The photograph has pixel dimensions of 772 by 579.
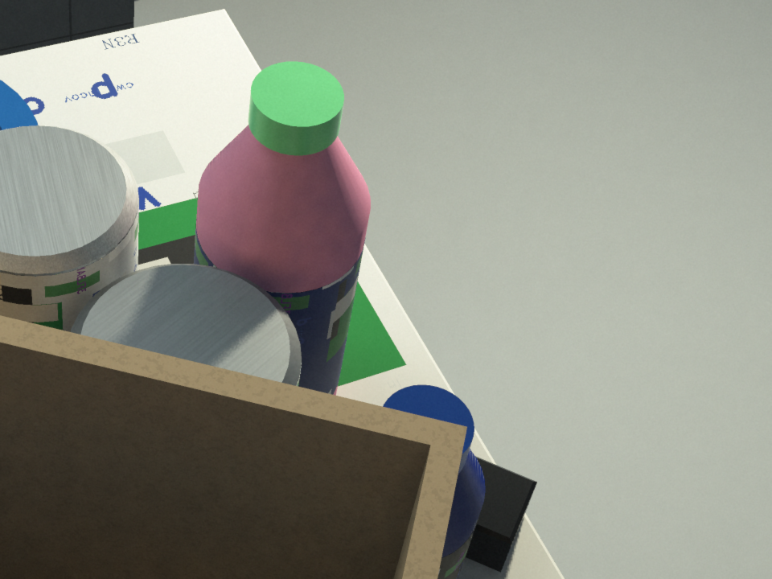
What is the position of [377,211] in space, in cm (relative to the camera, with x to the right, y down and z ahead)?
(-0.9, -8.3, 165.8)

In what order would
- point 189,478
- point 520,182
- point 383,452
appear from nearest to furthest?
1. point 383,452
2. point 189,478
3. point 520,182

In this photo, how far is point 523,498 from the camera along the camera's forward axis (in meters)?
0.577

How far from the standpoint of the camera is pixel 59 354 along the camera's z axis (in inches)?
16.17

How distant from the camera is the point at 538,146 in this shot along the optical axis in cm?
175.3

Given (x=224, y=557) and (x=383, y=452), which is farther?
(x=224, y=557)

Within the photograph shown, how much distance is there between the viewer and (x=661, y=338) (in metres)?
1.599

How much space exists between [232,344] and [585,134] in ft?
4.344

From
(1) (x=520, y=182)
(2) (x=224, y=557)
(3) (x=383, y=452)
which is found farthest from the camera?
(1) (x=520, y=182)

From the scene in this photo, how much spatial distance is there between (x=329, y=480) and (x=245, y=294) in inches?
3.89

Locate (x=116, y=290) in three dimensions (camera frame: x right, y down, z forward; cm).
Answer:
(-8.7, 0.0, 50.3)

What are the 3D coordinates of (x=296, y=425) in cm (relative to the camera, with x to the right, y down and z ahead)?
(-2.4, 3.6, 41.3)

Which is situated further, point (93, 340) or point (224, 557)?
point (224, 557)

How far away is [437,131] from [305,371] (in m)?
1.198

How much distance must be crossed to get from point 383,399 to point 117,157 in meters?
0.161

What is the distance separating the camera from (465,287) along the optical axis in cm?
160.7

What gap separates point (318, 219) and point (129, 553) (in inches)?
4.86

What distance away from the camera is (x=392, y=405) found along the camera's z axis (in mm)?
491

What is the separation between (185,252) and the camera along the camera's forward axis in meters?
0.660

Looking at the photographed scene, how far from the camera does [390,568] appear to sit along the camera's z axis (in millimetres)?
458

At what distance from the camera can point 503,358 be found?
5.101 ft

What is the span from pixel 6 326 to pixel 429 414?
0.140 meters

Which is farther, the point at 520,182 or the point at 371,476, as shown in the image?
the point at 520,182
